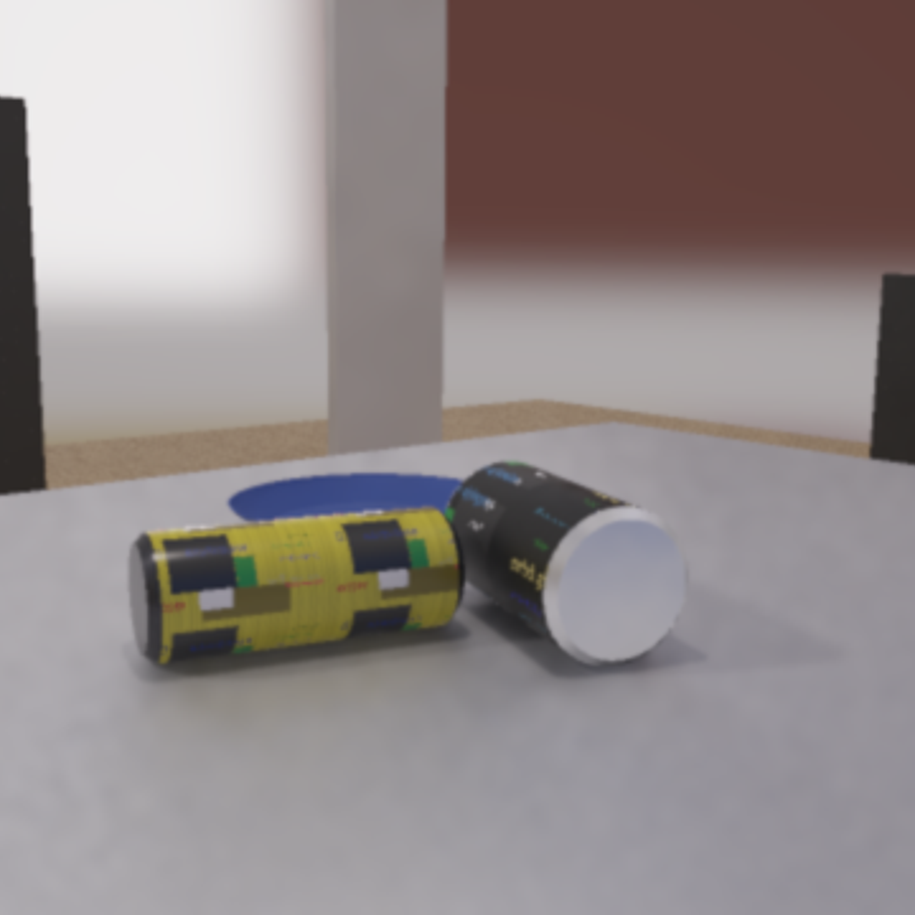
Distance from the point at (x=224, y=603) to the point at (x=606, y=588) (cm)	14.9 cm
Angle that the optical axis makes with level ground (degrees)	10 degrees
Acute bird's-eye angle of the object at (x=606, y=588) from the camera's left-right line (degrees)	69 degrees
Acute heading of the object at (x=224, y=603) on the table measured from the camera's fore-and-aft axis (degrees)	65 degrees
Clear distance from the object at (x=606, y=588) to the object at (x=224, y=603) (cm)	1.1 cm
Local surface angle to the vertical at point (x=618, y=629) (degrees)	0 degrees
